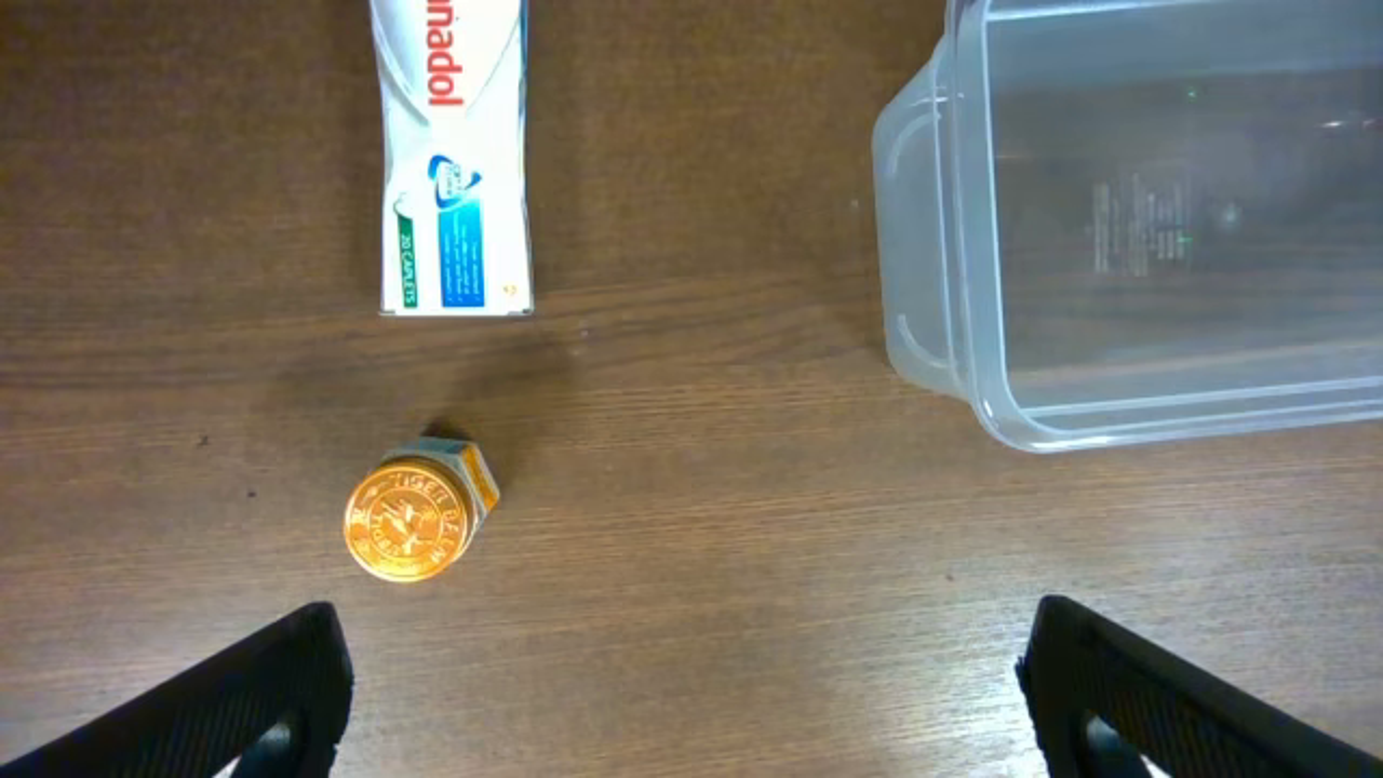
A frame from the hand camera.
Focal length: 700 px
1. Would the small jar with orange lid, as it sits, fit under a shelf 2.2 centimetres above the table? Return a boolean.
false
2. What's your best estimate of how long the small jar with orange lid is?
5.6 centimetres
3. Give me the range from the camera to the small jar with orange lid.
22.0 centimetres
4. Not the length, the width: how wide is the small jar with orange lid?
3.7 centimetres
